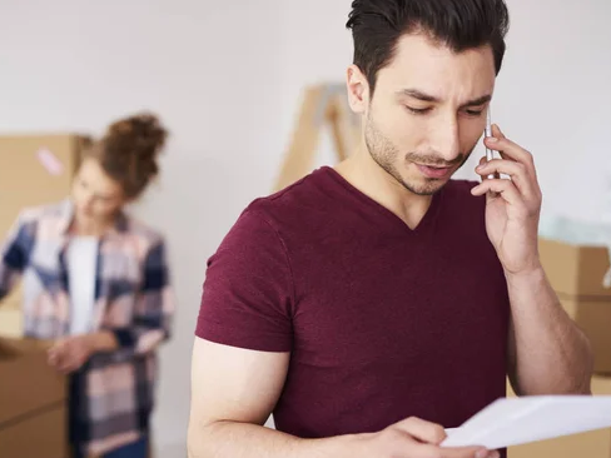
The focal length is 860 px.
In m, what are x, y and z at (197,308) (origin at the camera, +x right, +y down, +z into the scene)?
(-0.49, 0.36, 3.88)

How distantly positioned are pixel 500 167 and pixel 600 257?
86 cm

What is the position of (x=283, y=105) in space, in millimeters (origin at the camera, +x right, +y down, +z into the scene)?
(-103, -581, 4058)

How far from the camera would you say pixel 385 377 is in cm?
114

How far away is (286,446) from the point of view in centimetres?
103

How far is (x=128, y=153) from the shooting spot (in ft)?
8.14

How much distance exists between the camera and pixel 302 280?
1113mm

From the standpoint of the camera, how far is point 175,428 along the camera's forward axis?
3.91 m

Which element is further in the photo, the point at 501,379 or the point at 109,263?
the point at 109,263

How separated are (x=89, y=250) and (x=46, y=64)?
1356 mm

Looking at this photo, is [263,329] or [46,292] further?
[46,292]

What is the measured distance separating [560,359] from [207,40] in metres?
2.93

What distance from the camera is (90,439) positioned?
7.98ft

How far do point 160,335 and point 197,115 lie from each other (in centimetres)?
153

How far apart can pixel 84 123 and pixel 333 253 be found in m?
2.72

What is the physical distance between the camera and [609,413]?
973 millimetres

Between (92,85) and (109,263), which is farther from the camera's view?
(92,85)

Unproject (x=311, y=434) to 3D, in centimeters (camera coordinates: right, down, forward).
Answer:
(1, 27, 114)

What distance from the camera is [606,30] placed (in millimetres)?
2442

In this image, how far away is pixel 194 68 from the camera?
12.6ft

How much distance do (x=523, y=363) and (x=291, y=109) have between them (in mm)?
2834

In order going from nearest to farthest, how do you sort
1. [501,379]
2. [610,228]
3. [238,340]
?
[238,340] < [501,379] < [610,228]

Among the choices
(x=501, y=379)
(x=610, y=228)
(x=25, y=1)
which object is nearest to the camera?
(x=501, y=379)
